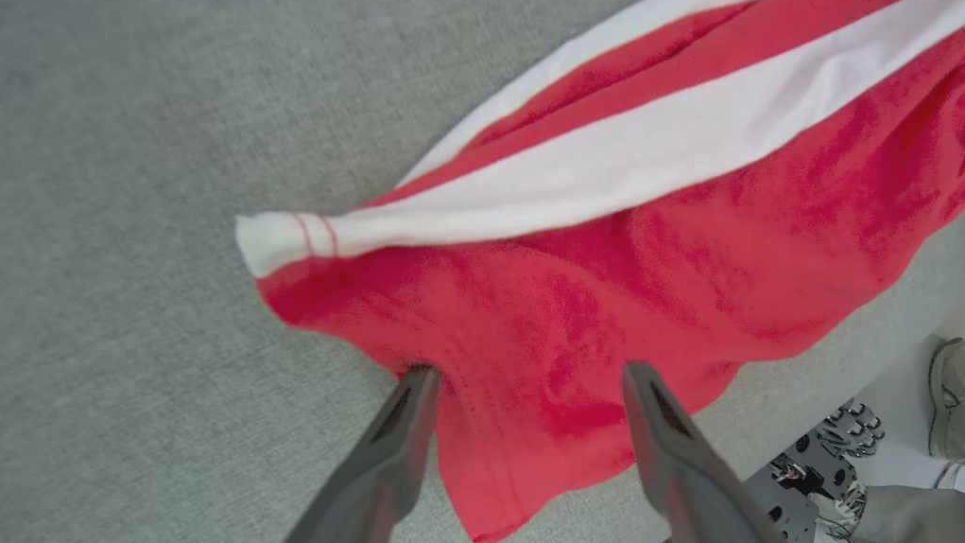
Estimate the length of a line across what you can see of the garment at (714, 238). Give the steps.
Physical span ≈ 13.8 cm
Opposite edges: (598, 26), (779, 357)
Span in the image = √((779 - 598)² + (357 - 26)²) = 377 px
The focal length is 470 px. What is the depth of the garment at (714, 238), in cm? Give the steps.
Depth = focal length × physical span / span in the image = 470 × 13.8 / 377 = 17.2 cm
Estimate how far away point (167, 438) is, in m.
0.131
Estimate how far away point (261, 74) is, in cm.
12.4
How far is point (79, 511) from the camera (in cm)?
12.7
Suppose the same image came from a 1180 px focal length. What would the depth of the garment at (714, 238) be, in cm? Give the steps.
Depth = focal length × physical span / span in the image = 1180 × 13.8 / 377 = 43.2 cm
